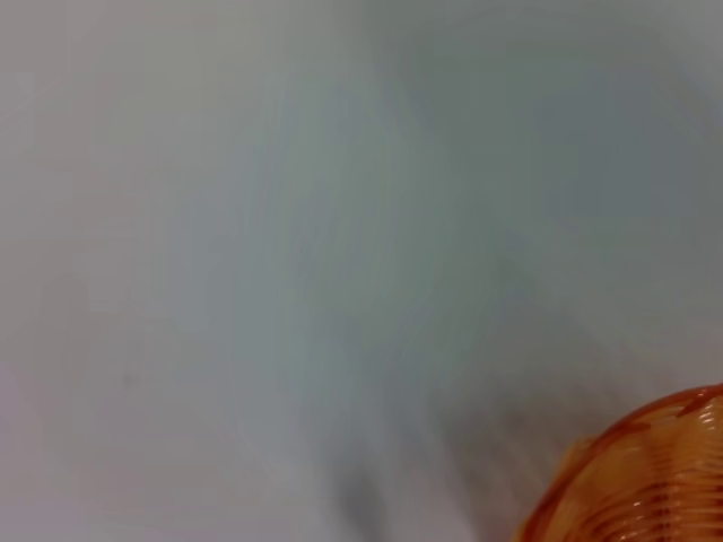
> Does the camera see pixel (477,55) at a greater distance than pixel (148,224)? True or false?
true
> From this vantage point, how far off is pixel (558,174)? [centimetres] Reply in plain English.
About 24.7 centimeters from the camera.
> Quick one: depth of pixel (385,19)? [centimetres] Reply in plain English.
The depth is 25.0 centimeters.
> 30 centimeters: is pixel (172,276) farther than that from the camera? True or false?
false
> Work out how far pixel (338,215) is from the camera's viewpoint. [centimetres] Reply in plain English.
The camera is 22.9 centimeters from pixel (338,215).
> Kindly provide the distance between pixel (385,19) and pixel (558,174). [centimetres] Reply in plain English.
I get 8.3 centimeters.
